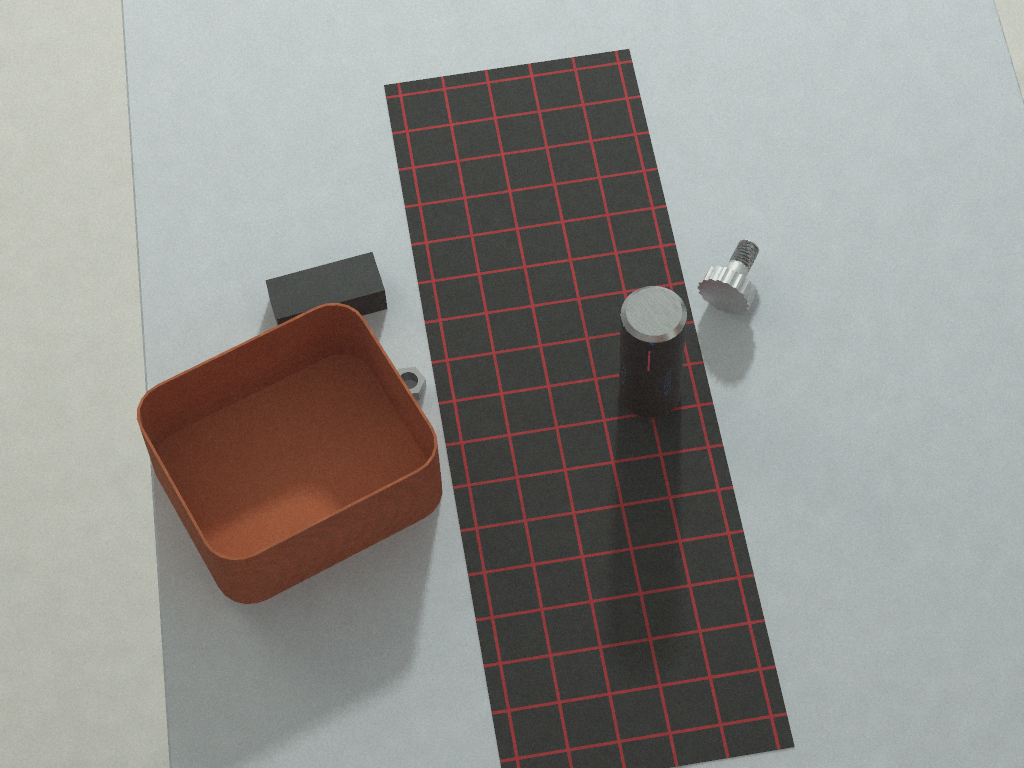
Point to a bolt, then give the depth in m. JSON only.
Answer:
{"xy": [731, 281], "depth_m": 2.017}

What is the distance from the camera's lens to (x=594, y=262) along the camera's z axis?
2.084 metres

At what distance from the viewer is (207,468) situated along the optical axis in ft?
6.530

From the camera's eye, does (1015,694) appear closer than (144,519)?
Yes

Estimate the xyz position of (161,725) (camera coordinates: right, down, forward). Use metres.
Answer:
(-0.382, 0.373, 2.592)

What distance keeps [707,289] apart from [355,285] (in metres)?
0.302

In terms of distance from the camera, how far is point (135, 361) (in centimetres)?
281.9

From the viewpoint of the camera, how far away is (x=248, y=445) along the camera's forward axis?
200.0 centimetres

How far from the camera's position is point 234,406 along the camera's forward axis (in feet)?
6.624

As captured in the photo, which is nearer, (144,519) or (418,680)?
(418,680)

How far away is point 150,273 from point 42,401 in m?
0.752

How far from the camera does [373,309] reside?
2.060m

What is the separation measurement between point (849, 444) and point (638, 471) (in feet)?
0.587

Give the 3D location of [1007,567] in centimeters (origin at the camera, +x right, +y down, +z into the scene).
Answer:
(40.3, 14.9, 193.1)

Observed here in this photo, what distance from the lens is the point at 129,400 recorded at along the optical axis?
279.3cm

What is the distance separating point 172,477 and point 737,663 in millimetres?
494

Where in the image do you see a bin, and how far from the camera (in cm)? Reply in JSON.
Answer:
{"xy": [291, 452], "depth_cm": 199.6}

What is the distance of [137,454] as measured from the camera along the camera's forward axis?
2.757 m
